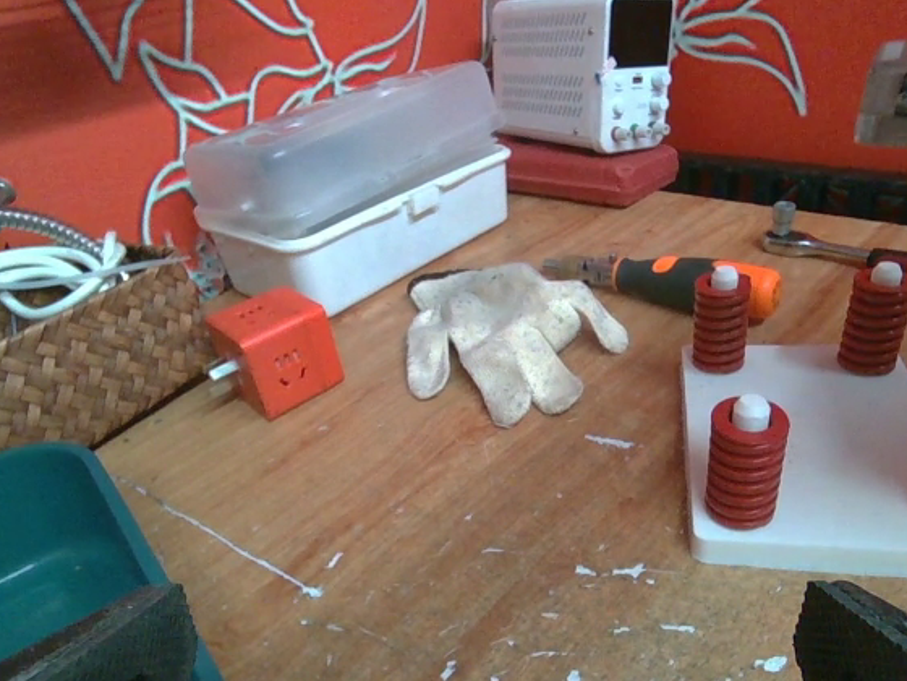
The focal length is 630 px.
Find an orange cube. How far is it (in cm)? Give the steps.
Location: (274, 351)
Opposite edges: (253, 297), (305, 400)
Apparent span = sqrt((305 - 253)^2 + (400 - 297)^2) = 115 px
Real span: about 7.6 cm
Depth = focal length * real span / apparent span = 630 * 7.6 / 115 = 41.6 cm
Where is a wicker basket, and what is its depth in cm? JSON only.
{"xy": [57, 357], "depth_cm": 36.3}
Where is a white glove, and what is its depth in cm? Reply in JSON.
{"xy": [509, 333], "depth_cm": 40.9}
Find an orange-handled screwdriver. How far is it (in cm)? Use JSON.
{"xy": [674, 273], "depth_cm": 44.4}
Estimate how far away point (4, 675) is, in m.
0.065
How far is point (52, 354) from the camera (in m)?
0.361
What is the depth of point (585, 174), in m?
0.642
